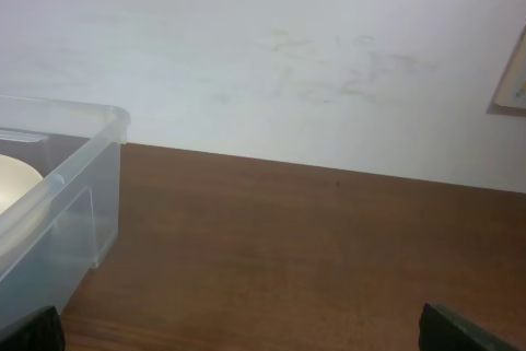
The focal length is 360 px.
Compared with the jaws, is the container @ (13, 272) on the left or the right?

Left.

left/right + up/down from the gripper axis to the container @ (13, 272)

129 mm to the left; 55 mm down.

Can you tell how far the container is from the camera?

205 mm.

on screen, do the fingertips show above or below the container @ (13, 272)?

Below.

